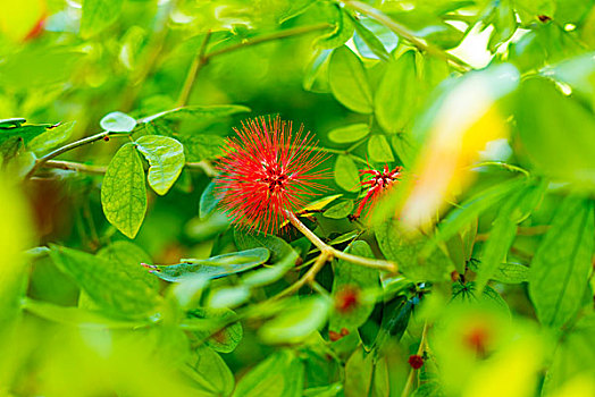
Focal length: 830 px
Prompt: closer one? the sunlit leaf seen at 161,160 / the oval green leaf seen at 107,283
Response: the oval green leaf

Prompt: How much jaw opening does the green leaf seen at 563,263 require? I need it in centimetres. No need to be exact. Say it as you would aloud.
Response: two centimetres

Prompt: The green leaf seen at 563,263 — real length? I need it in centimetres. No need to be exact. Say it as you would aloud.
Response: five centimetres

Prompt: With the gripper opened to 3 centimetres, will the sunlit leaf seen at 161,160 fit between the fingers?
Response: yes

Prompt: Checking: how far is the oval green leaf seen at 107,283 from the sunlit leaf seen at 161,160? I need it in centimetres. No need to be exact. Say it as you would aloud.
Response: eight centimetres

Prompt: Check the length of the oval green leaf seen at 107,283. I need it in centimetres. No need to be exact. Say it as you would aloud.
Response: four centimetres

